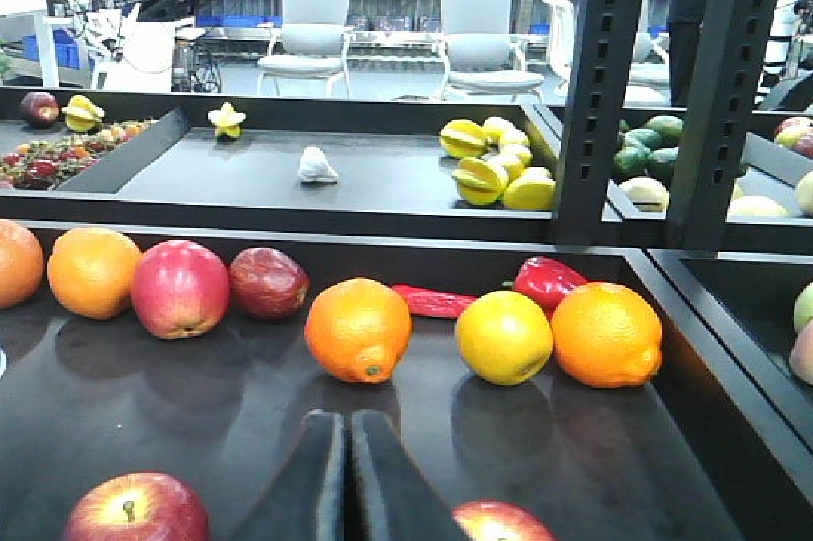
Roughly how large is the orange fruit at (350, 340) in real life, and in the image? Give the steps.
Real size ≈ 8.9 cm
Edges: (333, 376), (380, 283)
Size in the image = √((380 - 333)² + (376 - 283)²) = 104 px
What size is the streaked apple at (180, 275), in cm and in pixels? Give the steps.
Real size ≈ 9.3 cm
Edges: (180, 239), (180, 337)
Size in the image = 337 - 239 = 98 px
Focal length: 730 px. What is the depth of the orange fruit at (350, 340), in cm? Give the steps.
Distance = focal length × real size / size in the image = 730 × 8.9 / 104 = 62.5 cm
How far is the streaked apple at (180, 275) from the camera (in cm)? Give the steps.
Distance = focal length × real size / size in the image = 730 × 9.3 / 98 = 69.3 cm
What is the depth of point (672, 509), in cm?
51.0
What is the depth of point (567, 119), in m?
0.772
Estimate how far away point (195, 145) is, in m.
1.414
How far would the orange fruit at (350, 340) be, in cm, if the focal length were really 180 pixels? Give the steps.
Distance = focal length × real size / size in the image = 180 × 8.9 / 104 = 15.4 cm
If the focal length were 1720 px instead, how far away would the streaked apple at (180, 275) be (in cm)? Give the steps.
Distance = focal length × real size / size in the image = 1720 × 9.3 / 98 = 163.2 cm
